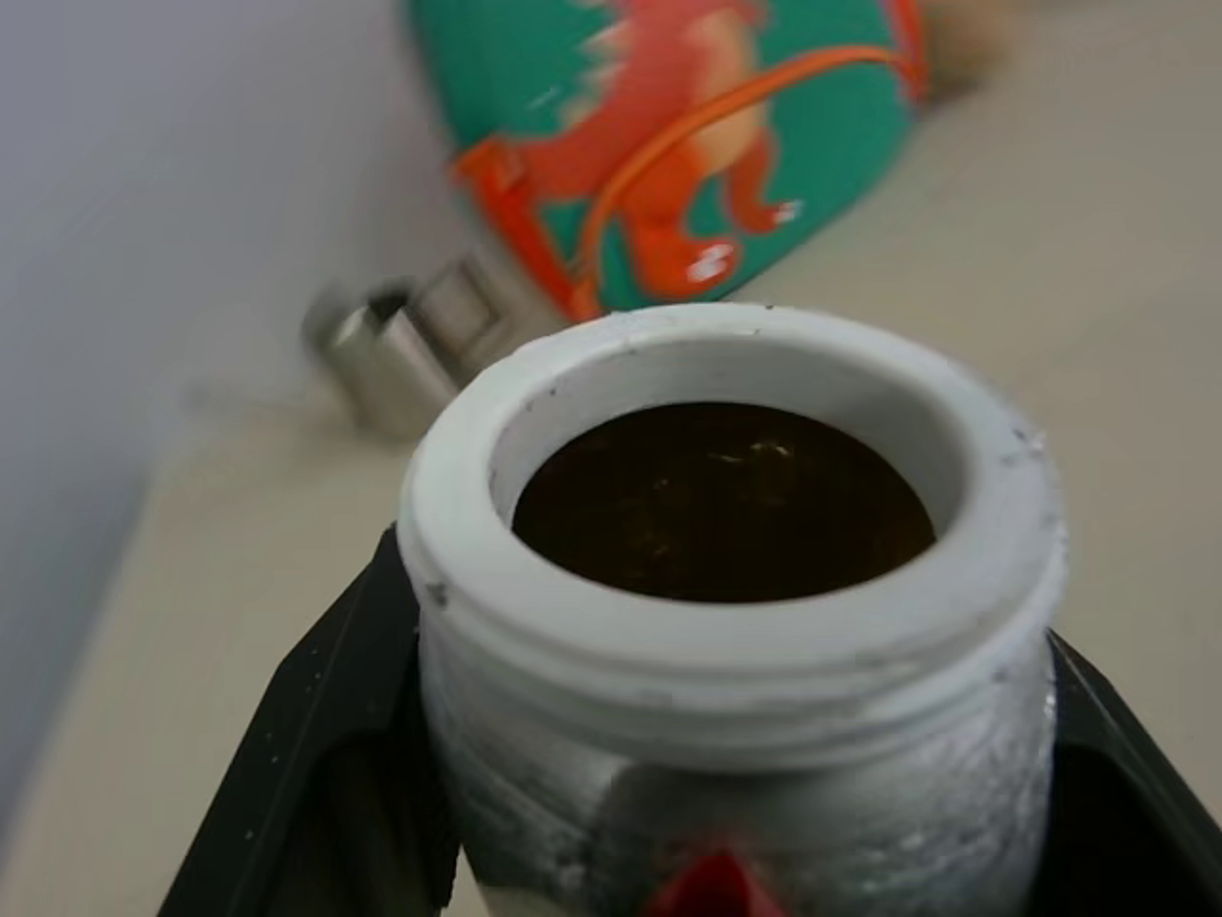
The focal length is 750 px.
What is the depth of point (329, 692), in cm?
6.1
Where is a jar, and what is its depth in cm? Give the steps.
Pixel: (850, 740)
Opposite edges: (422, 610), (1053, 610)
Size in pixels = 1053 - 422 = 631 px
Real size ≈ 4.9 cm
Depth = focal length · real size / size in pixels = 750 · 4.9 / 631 = 5.8 cm
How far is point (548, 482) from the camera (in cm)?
7.2
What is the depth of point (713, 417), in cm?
7.3
